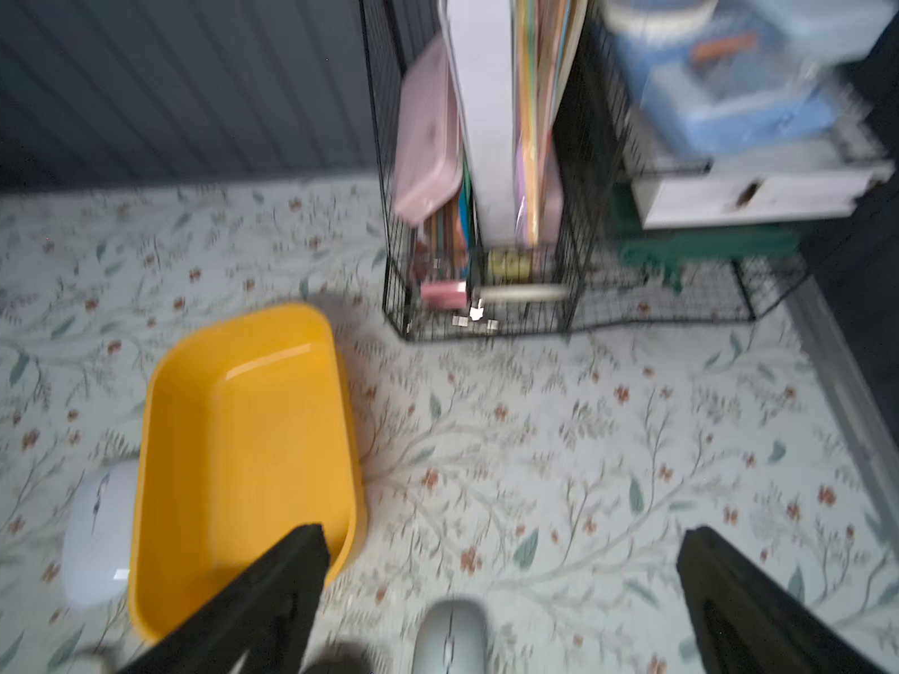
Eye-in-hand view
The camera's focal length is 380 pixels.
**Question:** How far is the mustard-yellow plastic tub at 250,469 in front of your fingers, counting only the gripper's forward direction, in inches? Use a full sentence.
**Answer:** The forward offset of the mustard-yellow plastic tub at 250,469 from the gripper's fingertips along the gripper's pointing direction is 8.2 in.

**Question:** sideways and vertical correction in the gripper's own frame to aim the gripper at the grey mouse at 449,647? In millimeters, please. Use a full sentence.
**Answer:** The alignment correction needed for the grey mouse at 449,647 in gripper coordinates is 47 mm to the left and 263 mm down.

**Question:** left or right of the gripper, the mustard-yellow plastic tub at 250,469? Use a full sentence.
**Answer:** Aligning the TCP with the mustard-yellow plastic tub at 250,469 requires a shift to the left.

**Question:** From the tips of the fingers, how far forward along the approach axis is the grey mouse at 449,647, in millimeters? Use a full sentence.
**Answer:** The along-axis distance from the fingertips to the grey mouse at 449,647 works out to 104 mm.

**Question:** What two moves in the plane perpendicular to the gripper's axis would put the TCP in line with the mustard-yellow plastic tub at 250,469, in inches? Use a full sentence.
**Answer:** In the gripper's frame, pointing the fingers straight at the mustard-yellow plastic tub at 250,469 calls for a shift of 9.9 in to the left and 7.5 in down.

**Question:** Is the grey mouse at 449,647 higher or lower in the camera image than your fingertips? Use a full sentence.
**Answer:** In the camera image, the grey mouse at 449,647 appears lower than the fingertips.

